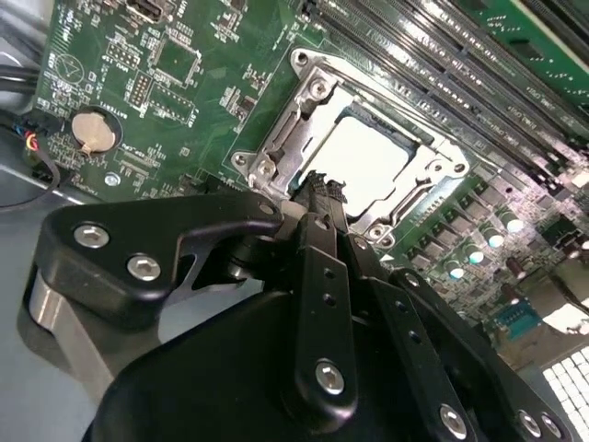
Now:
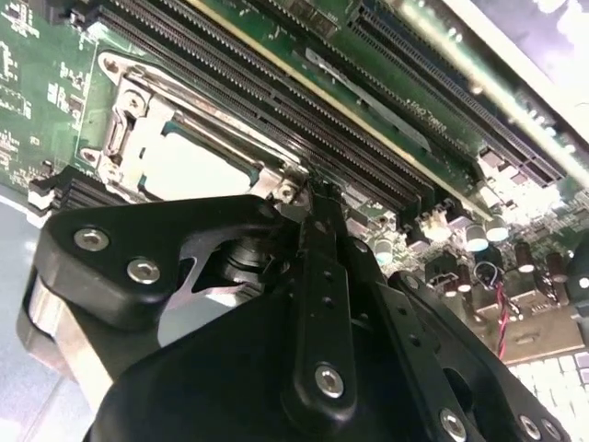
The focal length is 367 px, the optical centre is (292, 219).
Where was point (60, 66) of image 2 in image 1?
[246, 68]
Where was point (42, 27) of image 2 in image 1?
[245, 31]
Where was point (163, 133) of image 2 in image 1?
[337, 119]
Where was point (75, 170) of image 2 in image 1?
[217, 180]
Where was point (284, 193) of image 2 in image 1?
[436, 168]
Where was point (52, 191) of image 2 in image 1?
hidden
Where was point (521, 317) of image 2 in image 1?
out of view
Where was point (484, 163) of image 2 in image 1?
out of view
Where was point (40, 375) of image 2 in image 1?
hidden
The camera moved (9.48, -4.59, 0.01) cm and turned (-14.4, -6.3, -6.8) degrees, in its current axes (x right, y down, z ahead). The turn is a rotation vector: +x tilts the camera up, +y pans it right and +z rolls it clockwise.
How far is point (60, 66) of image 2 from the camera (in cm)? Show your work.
Match in image 1: (246, 68)
Lens distortion: small
With the camera's turn undone = (246, 68) rotated by (14.4, 6.3, 6.8) degrees = (310, -57)
Shift in x = 310 - 60 = 250 px
Pixels from centre = 310 - 292 = 18 px
Depth = (focal length * move right - pixels from centre * move ahead) / shift = (367 * 9.48 - 18 * 0.01) / 250 = (3479.16 - 0.18) / 250 = 3478.98 / 250 = 13.9 cm
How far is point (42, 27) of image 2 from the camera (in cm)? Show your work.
Match in image 1: (245, 31)
Lens distortion: small
With the camera's turn undone = (245, 31) rotated by (14.4, 6.3, 6.8) degrees = (314, -107)
Shift in x = 314 - 42 = 272 px
Pixels from centre = 314 - 292 = 22 px
Depth = (focal length * move right - pixels from centre * move ahead) / shift = (367 * 9.48 - 22 * 0.01) / 272 = (3479.16 - 0.22) / 272 = 3478.94 / 272 = 12.8 cm
